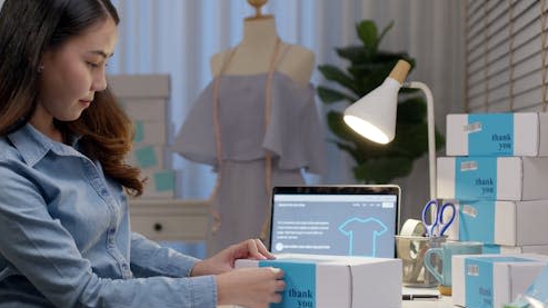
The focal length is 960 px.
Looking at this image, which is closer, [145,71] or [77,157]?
[77,157]

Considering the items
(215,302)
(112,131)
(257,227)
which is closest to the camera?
(215,302)

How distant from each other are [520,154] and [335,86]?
207cm

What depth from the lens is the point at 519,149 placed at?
6.82 ft

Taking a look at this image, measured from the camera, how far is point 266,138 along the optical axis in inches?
132

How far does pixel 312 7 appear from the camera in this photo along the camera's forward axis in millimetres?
4162

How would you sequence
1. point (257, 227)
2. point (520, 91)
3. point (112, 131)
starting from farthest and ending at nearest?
point (257, 227), point (520, 91), point (112, 131)

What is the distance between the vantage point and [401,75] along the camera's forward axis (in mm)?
2142

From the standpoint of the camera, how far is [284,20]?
164 inches

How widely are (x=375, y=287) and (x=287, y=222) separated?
647 millimetres

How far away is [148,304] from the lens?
152 cm

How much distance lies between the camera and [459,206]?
2241 millimetres

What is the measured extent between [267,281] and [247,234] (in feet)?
5.90

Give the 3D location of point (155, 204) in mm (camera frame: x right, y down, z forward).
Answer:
(-464, 195, 3767)

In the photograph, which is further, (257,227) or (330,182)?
(330,182)

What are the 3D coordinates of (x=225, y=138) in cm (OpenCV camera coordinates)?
(-18, -6, 350)

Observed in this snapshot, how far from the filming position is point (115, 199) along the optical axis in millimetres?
1769

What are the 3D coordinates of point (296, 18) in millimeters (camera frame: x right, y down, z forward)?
(96, -585, 4147)

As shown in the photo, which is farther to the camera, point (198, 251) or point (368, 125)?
point (198, 251)

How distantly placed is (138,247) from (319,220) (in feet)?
1.82

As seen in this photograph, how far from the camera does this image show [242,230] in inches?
136

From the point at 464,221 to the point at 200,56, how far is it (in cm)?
219

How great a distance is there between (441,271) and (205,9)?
2434 mm
